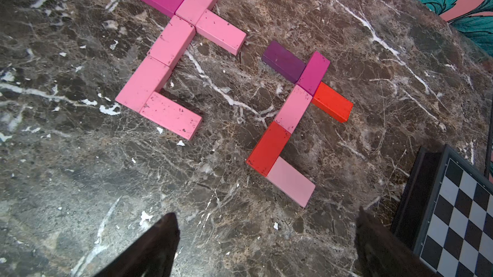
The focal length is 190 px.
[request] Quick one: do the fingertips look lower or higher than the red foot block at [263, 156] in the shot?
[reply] lower
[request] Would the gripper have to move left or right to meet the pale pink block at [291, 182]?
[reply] right
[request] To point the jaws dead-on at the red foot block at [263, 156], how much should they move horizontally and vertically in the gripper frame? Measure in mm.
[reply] left: 5, down: 61
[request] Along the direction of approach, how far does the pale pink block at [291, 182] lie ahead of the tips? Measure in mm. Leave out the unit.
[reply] 113
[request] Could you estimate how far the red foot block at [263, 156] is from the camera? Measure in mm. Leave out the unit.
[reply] 234
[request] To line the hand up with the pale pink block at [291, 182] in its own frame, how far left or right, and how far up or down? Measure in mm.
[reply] right: 30, down: 88
